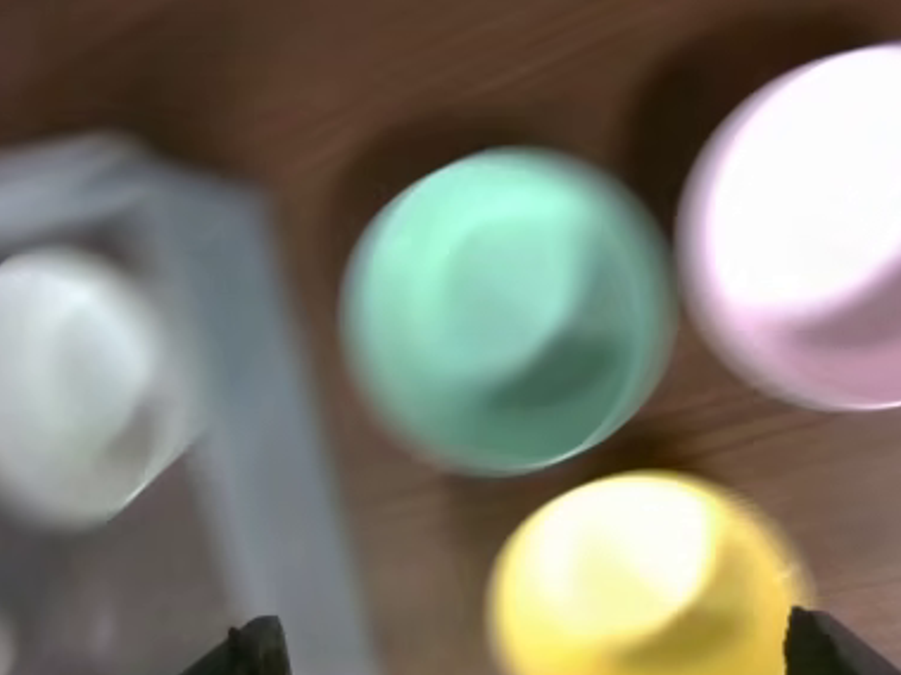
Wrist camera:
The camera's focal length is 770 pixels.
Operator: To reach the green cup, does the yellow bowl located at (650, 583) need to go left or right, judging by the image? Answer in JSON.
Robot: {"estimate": "left"}
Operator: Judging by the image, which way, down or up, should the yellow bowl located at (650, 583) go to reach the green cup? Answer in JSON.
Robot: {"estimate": "up"}
